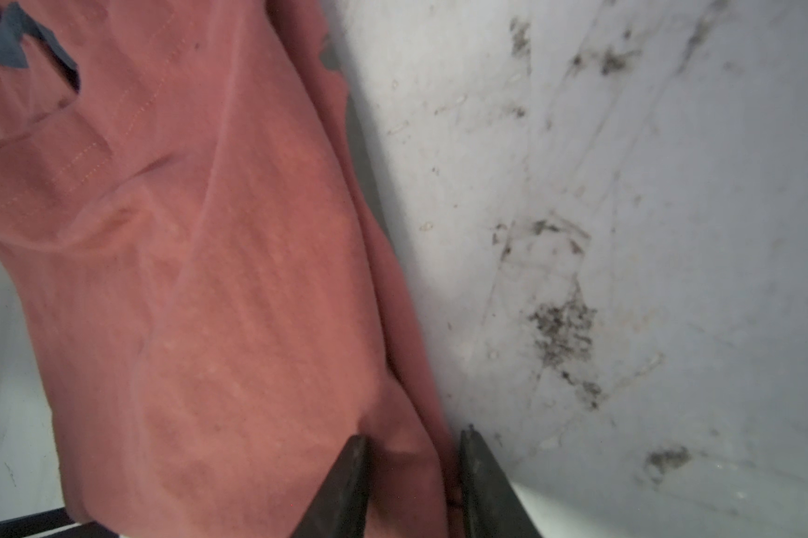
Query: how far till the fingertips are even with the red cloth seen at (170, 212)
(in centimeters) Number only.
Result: 4.8
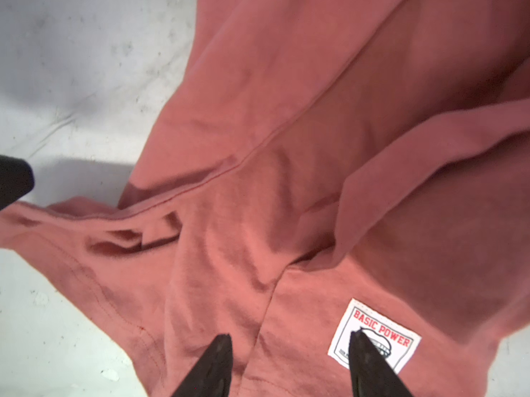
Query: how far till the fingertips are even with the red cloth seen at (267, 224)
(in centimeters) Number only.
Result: 6.1
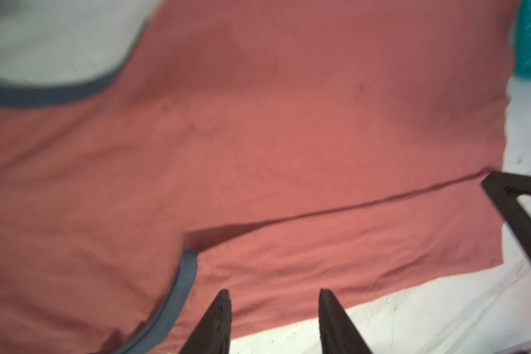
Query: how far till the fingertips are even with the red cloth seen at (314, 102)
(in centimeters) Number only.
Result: 19.6
